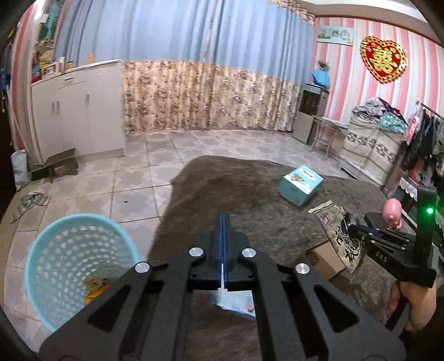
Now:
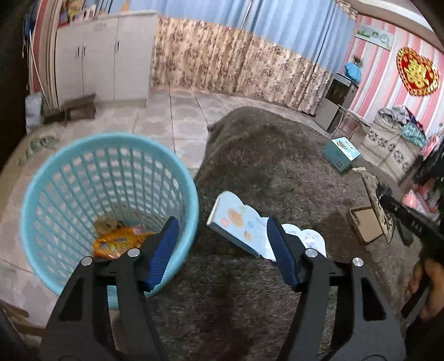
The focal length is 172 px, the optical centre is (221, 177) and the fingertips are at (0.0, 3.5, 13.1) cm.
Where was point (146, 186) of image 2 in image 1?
[114, 252]
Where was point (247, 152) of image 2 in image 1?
[187, 217]
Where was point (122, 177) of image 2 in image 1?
[96, 246]
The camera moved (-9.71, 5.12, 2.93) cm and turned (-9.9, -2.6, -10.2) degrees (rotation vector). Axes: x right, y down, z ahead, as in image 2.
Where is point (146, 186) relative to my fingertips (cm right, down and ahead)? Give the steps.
Match in image 1: (114, 252)
Lens distortion: too large to triangulate
Estimated depth ≈ 29.6 cm
Right of the camera ≈ -13.9 cm
Down from the camera ≈ 1.7 cm
Offset = (right, down, depth) − fingertips = (-13.9, 1.7, 29.6) − (0.0, 3.5, 13.1) = (-13.9, -1.8, 16.5) cm
Is that point where the fingertips would close? no
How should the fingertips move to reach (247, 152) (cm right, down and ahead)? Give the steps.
Match in image 1: (187, 217)
Lens distortion: small
With the camera's turn undone = (187, 217) rotated by (9.9, 2.6, 10.2) degrees = (192, 181)
Parallax in x = 192 − 247 = -55 px
Pixels from centre = 192 − 221 = -29 px
Depth = (focal length × move right − pixels from centre × move ahead) / parallax = (172 × (-9.71) − (-29) × 2.93) / (-55) = (-1670.12 − (-84.97)) / (-55) = -1585.15 / (-55) = 28.8 cm
Right of the camera = (x − centre x) × depth / focal length = (247 − 221) × 28.8 / 172 = 4.4 cm
Down from the camera = (y − centre y) × depth / focal length = (152 − 177) × 28.8 / 172 = -4.2 cm
Offset = (right, down, depth) − fingertips = (4.4, -4.2, 28.8) − (0.0, 3.5, 13.1) = (4.4, -7.7, 15.7) cm
Is that point where the fingertips would close? no
